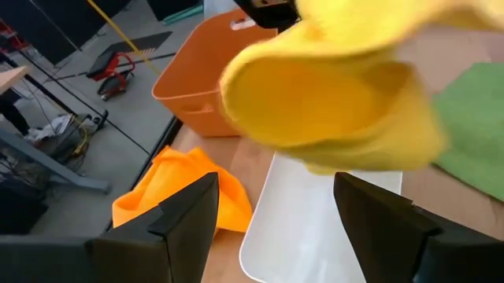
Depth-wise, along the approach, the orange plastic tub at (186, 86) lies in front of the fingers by 42.1 centimetres.
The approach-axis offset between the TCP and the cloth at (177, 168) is 27.4 centimetres.
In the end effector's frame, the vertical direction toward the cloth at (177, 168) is down.
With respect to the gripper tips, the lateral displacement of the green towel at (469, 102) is 25.8 centimetres to the right.
